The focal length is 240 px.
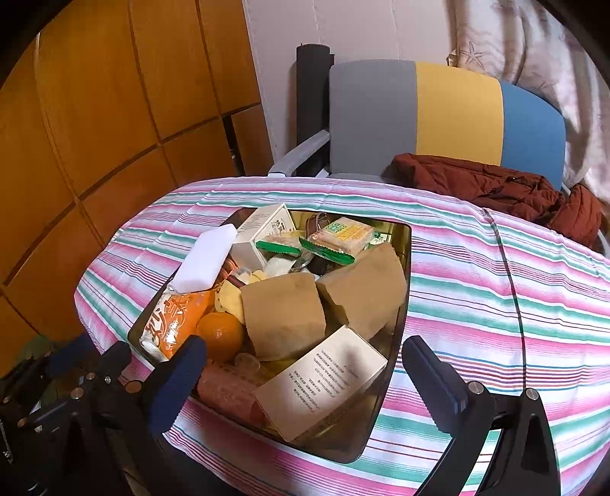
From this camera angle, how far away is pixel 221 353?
206 mm

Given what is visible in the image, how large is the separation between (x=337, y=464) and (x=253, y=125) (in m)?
1.37

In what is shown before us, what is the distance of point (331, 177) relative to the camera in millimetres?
955

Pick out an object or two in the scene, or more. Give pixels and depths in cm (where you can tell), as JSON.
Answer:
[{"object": "striped tablecloth", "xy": [495, 305], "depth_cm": 22.1}, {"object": "white sponge", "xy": [206, 263], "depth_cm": 24.7}, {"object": "container", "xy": [396, 343]}]

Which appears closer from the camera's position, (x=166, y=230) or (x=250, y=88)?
(x=166, y=230)

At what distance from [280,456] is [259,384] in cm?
7.1

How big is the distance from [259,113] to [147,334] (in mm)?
1331

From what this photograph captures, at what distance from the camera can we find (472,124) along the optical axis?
586 millimetres

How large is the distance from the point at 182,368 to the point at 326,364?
111 millimetres

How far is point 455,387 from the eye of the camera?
6.0cm

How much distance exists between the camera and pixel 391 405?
0.17 meters

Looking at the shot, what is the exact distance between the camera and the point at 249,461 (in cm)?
15.2

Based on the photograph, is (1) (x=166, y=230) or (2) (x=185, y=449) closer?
(2) (x=185, y=449)

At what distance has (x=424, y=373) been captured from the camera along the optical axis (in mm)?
77

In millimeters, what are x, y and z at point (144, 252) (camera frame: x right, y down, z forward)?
(-332, -31, 408)

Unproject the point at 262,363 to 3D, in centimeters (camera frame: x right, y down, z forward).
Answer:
(-4.0, 9.1, 21.1)

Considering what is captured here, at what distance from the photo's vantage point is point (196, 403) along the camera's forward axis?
19.6cm
